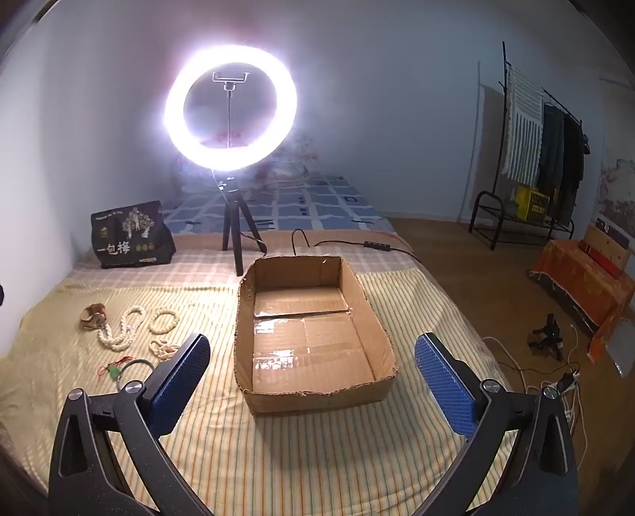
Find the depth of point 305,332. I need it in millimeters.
354 mm.
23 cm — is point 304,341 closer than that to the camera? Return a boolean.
False
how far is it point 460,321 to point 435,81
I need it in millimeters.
1876 mm.
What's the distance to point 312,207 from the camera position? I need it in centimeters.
96.3 cm.
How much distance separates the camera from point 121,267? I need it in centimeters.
48.7 cm.
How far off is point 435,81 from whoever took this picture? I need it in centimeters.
129.2 cm.
